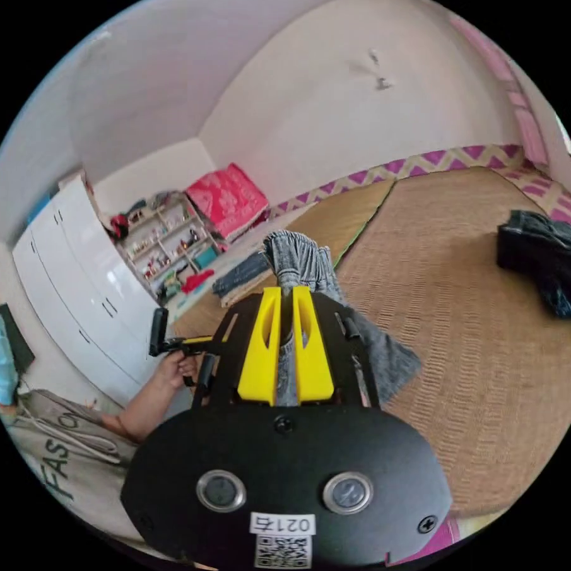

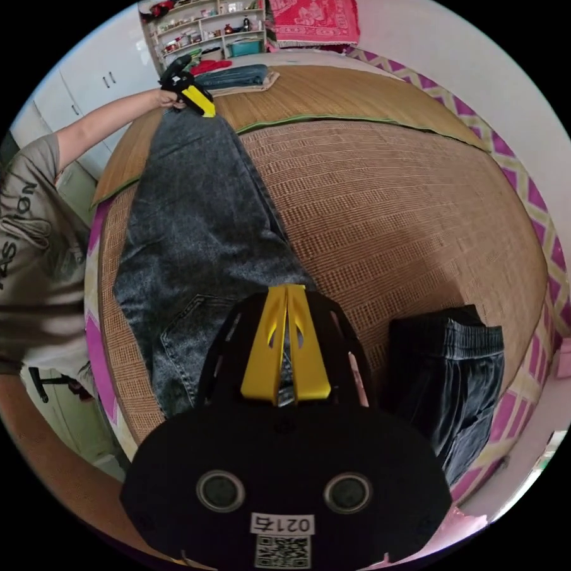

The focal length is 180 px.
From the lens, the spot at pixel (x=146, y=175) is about 0.44 m away.
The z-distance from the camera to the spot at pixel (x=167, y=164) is 0.45 m.
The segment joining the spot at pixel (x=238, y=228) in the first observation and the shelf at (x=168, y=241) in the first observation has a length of 1.37 m.
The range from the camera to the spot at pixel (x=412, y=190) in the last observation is 0.46 m.
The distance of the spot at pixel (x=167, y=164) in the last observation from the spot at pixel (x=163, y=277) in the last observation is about 0.39 m.
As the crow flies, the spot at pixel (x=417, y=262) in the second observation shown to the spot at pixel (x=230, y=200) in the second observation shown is 0.50 m.
